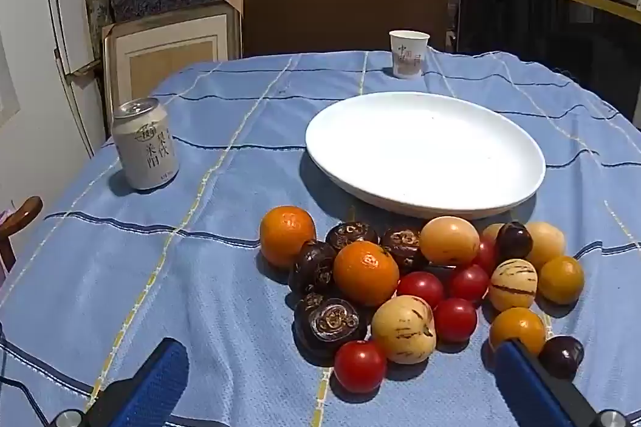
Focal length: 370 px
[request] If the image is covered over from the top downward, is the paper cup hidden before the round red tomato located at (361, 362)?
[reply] yes
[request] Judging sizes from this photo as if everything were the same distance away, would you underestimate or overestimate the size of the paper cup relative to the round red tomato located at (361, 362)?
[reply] underestimate
